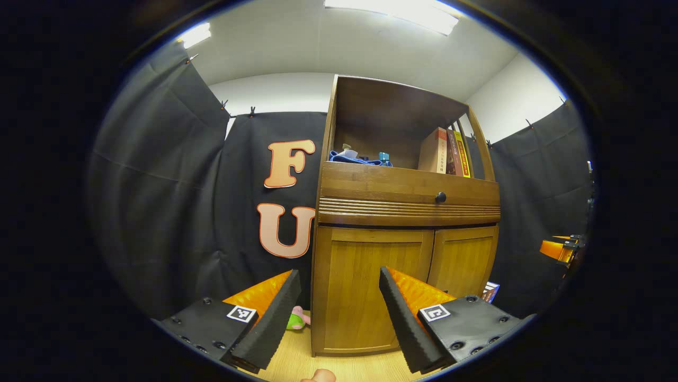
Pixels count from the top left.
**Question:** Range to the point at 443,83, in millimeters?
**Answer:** 1556 mm

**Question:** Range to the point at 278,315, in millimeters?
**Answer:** 77 mm

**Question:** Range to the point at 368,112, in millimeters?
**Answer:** 725 mm

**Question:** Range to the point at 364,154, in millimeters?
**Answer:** 831 mm

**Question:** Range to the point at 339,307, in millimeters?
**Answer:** 313 mm

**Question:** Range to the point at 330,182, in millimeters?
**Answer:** 373 mm

